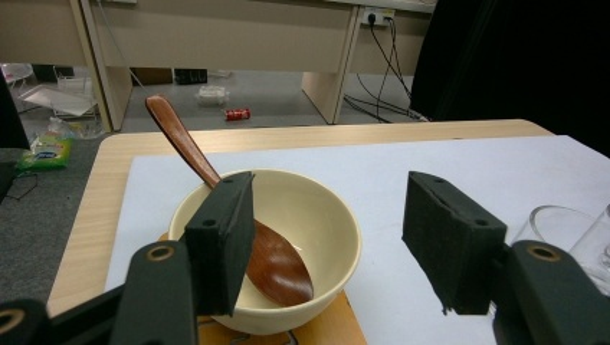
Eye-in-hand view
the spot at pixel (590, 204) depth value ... 15.7 in
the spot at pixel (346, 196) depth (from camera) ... 13.6 in
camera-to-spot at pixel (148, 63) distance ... 56.2 in
